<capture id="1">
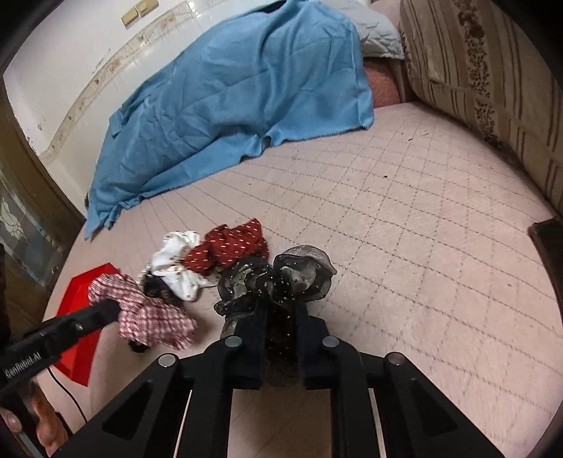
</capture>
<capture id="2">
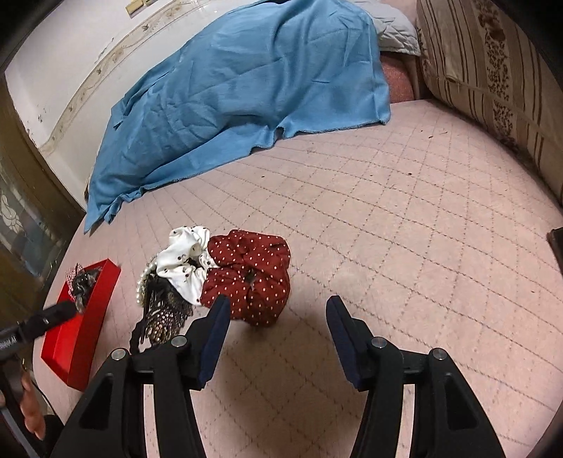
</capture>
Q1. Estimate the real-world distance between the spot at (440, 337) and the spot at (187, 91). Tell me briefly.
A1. Around 57.1 centimeters, point to point.

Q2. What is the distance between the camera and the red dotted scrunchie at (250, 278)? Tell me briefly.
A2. Depth: 17.8 centimeters.

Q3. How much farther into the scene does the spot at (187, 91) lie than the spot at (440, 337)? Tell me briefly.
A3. Something like 24.8 centimeters.

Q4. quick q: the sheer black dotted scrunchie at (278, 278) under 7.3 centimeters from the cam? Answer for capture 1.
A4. no

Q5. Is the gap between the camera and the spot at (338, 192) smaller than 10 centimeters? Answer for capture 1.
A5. no

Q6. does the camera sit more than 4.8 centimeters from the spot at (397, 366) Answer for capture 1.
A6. yes

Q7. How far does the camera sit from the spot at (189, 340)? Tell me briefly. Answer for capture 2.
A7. Close to 7.5 centimeters.

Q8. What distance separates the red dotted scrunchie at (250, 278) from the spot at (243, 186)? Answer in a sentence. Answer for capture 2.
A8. My estimate is 19.1 centimeters.

